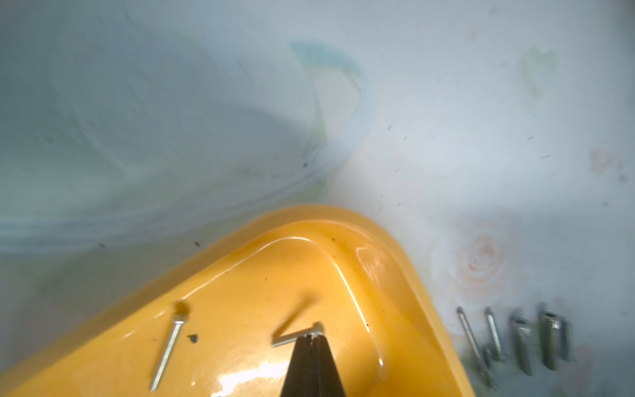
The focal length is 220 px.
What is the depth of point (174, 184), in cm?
12.9
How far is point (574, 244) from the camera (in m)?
0.199
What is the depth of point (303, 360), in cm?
7.6
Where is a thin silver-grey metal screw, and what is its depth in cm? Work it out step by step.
Position in the image: (497, 346)
Edges: (489, 307), (500, 361)
Apparent size = √((500 - 489)² + (361 - 307)²) = 55 px
Physical size ≈ 4.4 cm
Distance = focal length · physical size / apparent size = 220 · 4.4 / 55 = 17.6 cm
